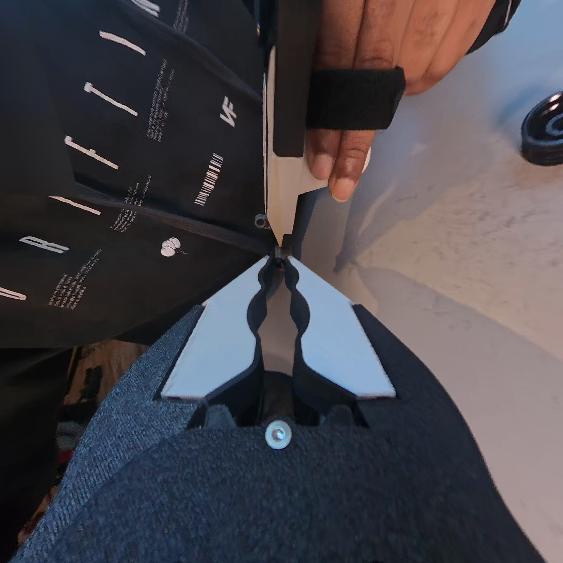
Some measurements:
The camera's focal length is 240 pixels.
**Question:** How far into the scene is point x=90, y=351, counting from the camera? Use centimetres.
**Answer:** approximately 282 cm

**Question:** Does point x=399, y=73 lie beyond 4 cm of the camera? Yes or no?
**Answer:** yes

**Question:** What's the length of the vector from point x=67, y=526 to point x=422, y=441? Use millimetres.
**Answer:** approximately 72 mm

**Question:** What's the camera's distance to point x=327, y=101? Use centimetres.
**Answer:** approximately 10 cm

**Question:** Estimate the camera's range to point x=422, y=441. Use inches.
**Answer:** approximately 2 in

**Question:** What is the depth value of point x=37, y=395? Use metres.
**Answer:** approximately 0.21 m

